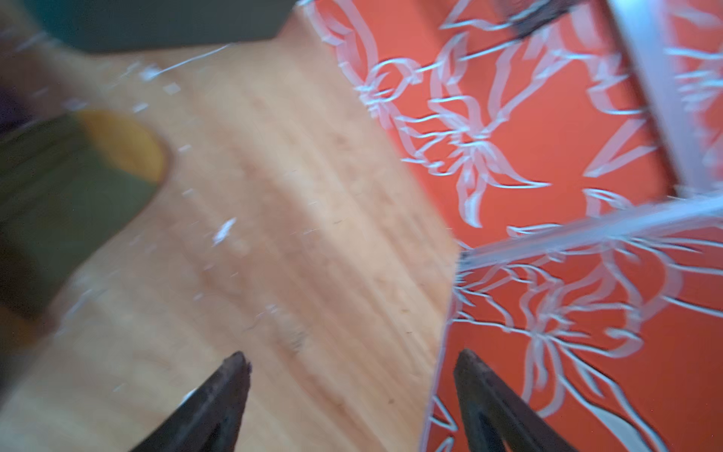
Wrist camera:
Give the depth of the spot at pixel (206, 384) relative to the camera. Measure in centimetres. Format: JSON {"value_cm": 7.5}
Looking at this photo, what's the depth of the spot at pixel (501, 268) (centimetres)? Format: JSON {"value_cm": 60.3}
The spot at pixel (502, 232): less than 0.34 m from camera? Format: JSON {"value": false}
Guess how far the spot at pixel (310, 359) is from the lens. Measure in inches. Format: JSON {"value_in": 11.3}
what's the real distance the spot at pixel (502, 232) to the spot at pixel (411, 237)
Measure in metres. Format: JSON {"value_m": 0.266}
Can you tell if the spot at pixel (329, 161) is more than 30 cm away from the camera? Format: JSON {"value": true}
